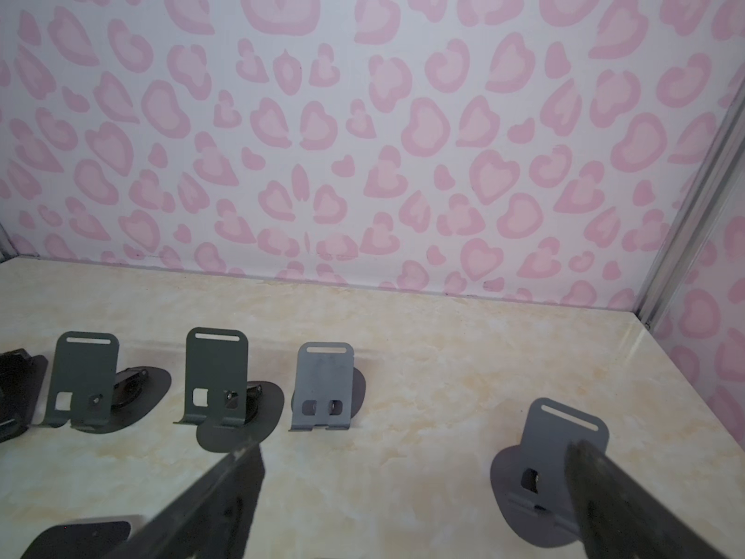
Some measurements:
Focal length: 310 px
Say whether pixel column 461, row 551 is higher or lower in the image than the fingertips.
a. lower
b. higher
a. lower
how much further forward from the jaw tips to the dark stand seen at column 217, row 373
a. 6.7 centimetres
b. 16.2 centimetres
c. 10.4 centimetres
b. 16.2 centimetres
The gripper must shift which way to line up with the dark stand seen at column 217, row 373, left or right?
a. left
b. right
a. left
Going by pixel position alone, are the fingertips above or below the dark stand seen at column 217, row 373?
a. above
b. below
b. below
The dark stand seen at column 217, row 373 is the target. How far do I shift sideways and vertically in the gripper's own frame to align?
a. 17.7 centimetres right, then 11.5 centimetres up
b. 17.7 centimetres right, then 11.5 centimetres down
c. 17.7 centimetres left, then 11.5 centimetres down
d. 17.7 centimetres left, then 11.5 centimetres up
c. 17.7 centimetres left, then 11.5 centimetres down
